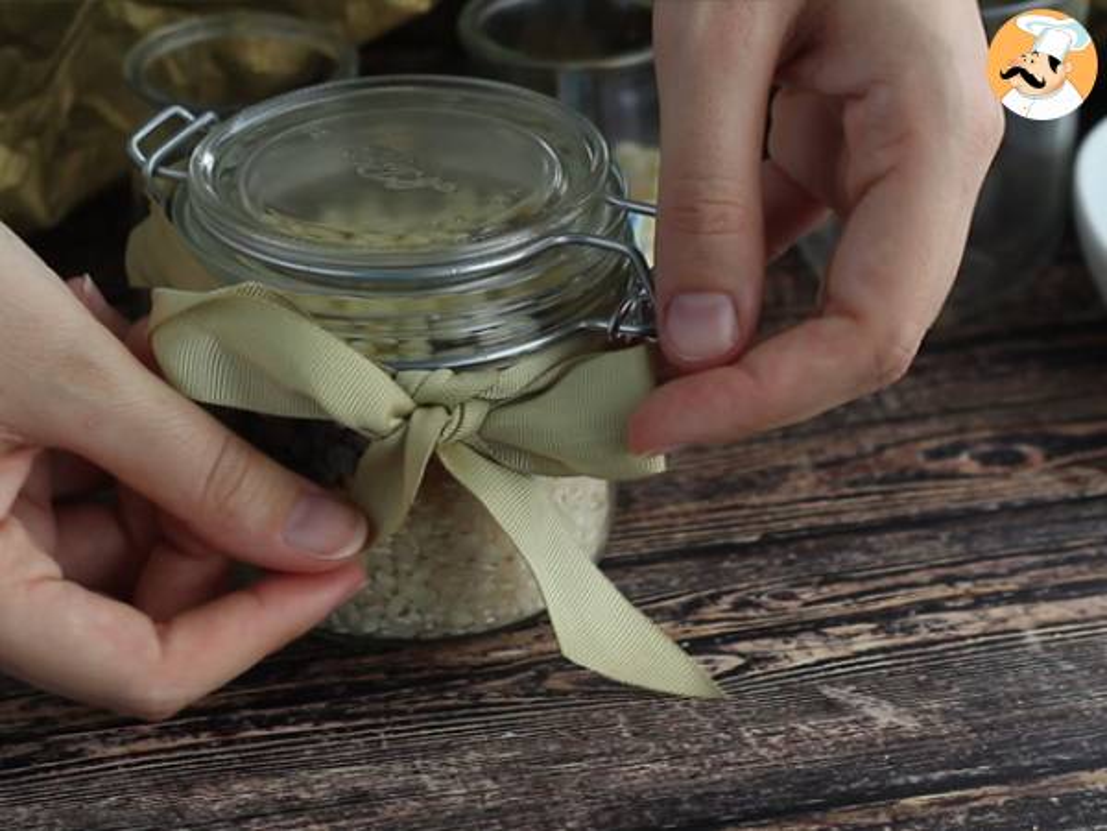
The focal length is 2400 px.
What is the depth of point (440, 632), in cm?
60.9
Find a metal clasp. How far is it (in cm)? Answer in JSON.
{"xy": [170, 144], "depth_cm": 59.1}
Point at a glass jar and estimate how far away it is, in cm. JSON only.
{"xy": [417, 287], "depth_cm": 55.3}
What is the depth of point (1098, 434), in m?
0.698
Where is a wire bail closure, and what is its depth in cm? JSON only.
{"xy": [615, 327], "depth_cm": 56.5}
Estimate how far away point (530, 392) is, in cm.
56.6
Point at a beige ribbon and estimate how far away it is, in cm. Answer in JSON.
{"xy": [462, 434], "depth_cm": 55.8}
